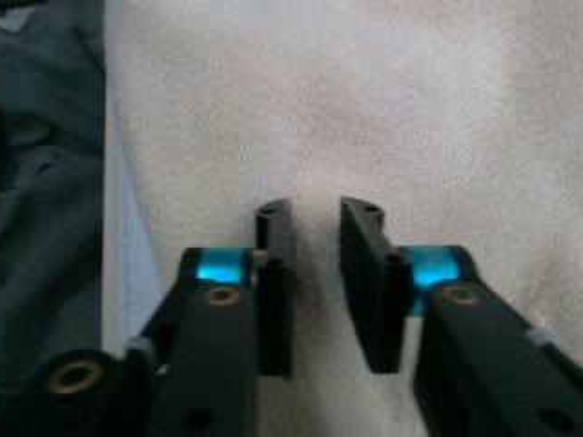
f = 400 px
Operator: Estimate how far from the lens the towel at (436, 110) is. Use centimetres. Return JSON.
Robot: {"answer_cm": 15.1}
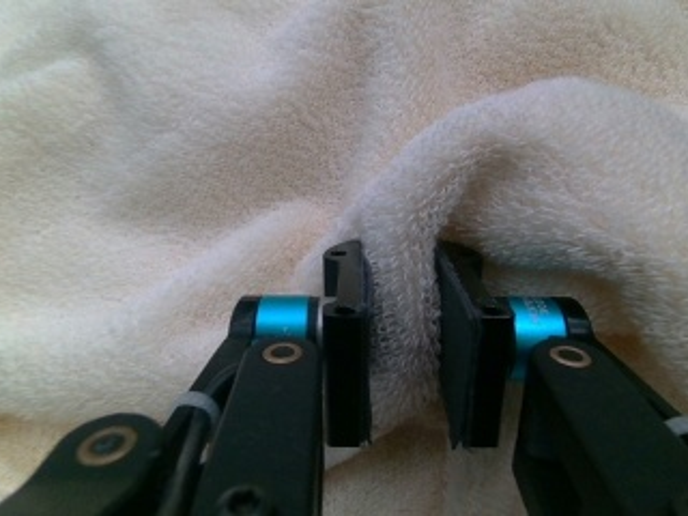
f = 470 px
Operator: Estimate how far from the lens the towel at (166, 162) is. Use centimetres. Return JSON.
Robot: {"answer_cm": 15.1}
